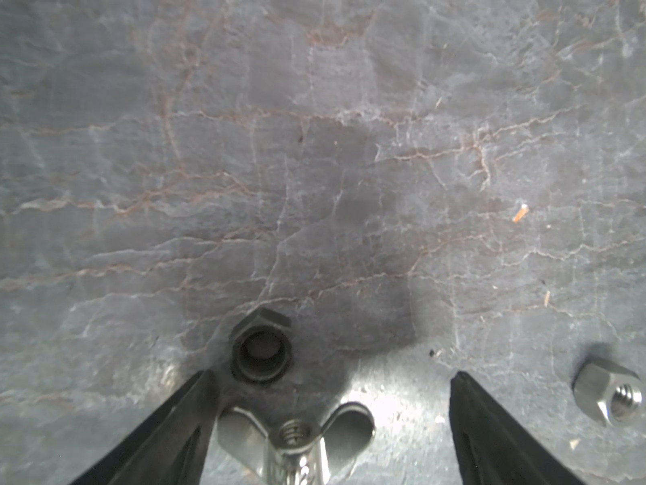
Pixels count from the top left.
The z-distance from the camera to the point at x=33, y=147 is 9 cm.
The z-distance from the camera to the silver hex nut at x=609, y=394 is 12 cm.
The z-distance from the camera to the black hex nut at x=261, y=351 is 9 cm.
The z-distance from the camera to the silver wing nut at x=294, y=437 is 10 cm.
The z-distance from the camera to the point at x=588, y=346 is 13 cm.
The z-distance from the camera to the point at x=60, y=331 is 9 cm.
